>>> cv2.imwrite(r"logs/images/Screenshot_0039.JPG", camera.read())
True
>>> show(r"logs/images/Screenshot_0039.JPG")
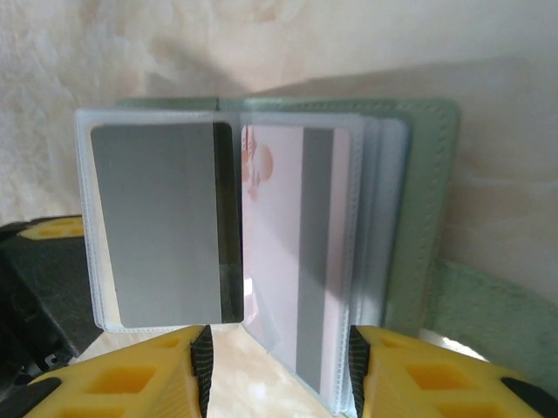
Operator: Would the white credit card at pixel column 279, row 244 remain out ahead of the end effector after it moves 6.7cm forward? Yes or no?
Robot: no
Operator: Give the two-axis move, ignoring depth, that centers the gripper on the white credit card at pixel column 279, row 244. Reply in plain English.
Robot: The end effector points straight at the white credit card at pixel column 279, row 244 after shifting 0.0cm to the left and 1.3cm up.
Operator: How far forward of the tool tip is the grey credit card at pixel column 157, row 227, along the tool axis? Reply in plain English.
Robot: Measured along the approach axis, the fingertips are short of the grey credit card at pixel column 157, row 227 by 4.8cm.
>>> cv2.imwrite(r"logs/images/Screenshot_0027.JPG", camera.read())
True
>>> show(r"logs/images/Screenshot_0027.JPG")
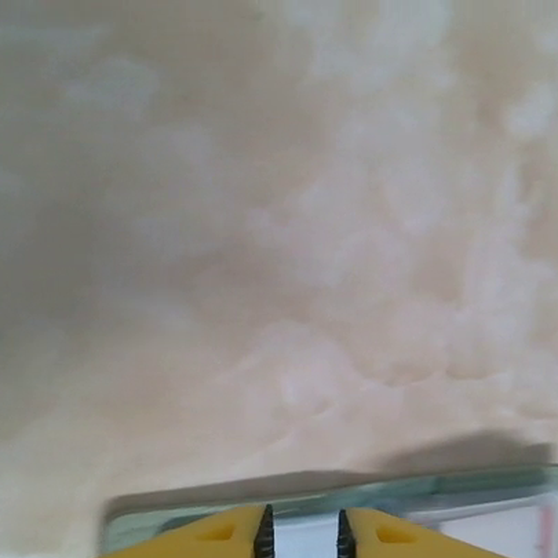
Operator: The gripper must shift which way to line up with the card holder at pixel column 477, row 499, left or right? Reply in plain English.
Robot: To center on the card holder at pixel column 477, row 499, the arm must translate right.
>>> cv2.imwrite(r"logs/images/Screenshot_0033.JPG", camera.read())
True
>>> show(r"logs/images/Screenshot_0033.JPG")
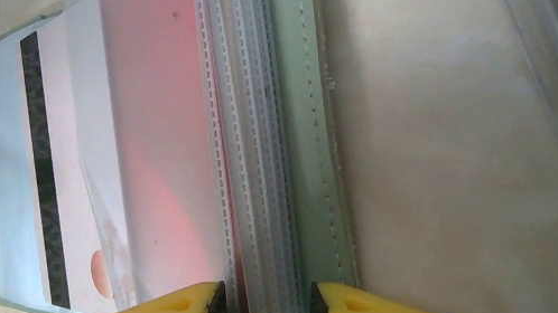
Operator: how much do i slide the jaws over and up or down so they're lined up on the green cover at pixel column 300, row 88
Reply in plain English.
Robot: The end effector points straight at the green cover at pixel column 300, row 88 after shifting 0.7cm to the right and 4.1cm up.
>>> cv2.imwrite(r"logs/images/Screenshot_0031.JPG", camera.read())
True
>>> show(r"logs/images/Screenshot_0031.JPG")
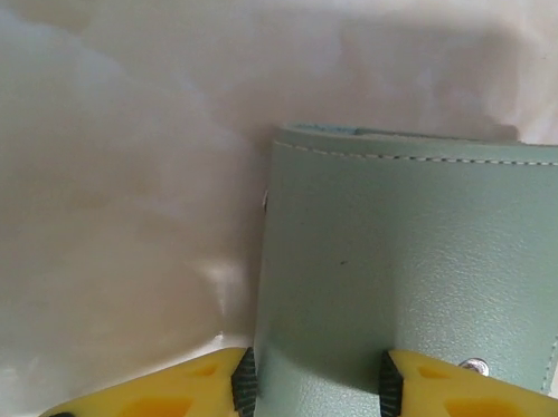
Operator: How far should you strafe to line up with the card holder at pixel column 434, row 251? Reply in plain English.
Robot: The left/right displacement of the card holder at pixel column 434, row 251 relative to the tool tip is 2.2cm to the right.
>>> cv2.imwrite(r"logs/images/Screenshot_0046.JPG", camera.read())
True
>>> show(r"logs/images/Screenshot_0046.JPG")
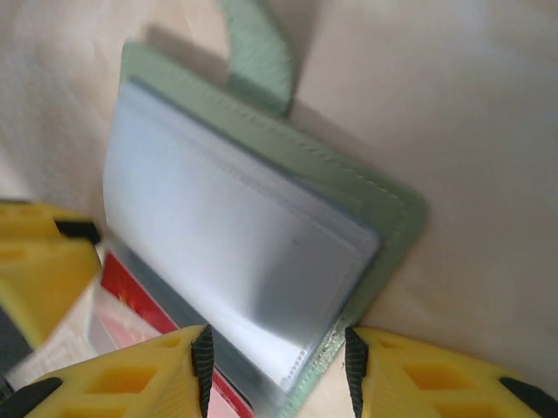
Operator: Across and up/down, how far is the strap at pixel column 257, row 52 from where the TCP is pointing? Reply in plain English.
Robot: In the plane at right angles to the fingers, the tool must move to align with the strap at pixel column 257, row 52 by 0.6cm to the left and 7.1cm up.
